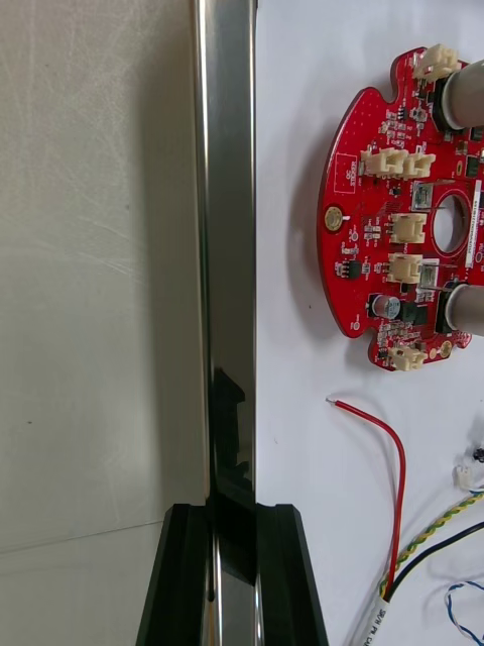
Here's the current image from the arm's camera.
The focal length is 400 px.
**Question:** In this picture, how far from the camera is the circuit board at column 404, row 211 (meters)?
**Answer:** Somewhere near 0.137 meters.

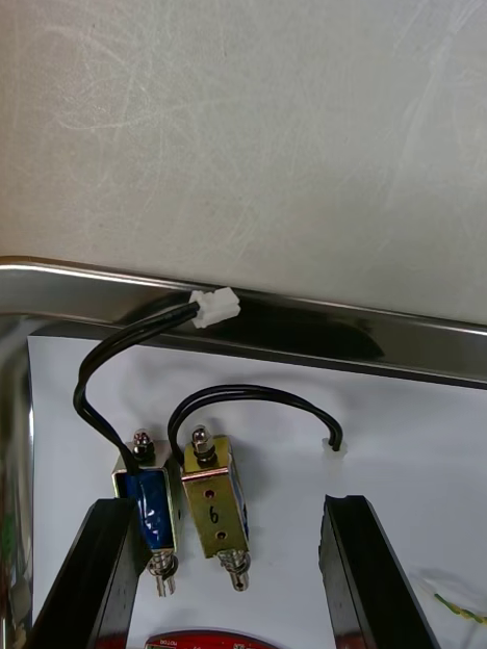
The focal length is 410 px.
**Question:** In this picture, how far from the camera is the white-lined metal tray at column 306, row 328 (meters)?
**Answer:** Somewhere near 0.084 meters.

